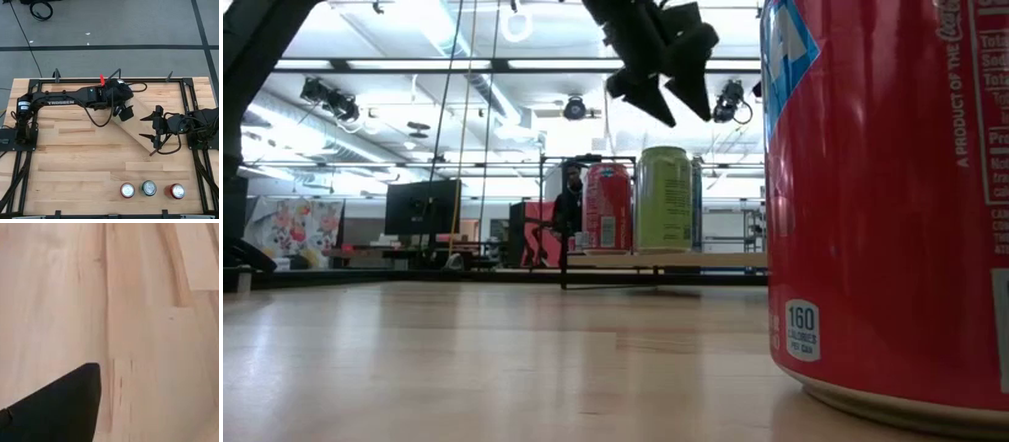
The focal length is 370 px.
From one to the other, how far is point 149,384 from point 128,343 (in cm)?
5.0

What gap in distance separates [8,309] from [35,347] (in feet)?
0.190

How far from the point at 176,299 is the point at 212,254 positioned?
0.332 ft

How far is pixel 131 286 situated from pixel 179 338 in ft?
0.289

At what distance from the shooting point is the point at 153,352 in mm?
363

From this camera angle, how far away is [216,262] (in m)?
0.450

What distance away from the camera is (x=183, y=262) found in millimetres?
448

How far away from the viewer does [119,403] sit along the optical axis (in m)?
0.329

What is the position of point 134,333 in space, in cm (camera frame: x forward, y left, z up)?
(37.8, -2.6, 0.0)

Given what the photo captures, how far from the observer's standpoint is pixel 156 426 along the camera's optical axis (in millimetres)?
315

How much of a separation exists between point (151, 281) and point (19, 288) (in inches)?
5.61

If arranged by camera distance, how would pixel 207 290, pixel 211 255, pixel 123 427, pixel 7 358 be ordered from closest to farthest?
pixel 123 427 < pixel 7 358 < pixel 207 290 < pixel 211 255

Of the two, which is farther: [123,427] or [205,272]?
[205,272]

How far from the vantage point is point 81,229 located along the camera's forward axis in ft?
1.583

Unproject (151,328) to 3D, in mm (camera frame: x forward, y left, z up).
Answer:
(382, -44, 4)

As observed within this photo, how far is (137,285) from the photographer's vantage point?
1.379 feet

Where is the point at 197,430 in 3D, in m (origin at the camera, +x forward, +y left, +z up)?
(0.312, -0.076, -0.083)

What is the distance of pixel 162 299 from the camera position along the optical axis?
40.7cm

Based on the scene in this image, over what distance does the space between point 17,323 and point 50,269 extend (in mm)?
84

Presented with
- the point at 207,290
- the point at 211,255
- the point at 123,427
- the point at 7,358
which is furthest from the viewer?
the point at 211,255

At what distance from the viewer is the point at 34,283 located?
0.419 m

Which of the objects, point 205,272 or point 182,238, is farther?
point 182,238

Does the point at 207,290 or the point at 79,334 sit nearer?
the point at 79,334
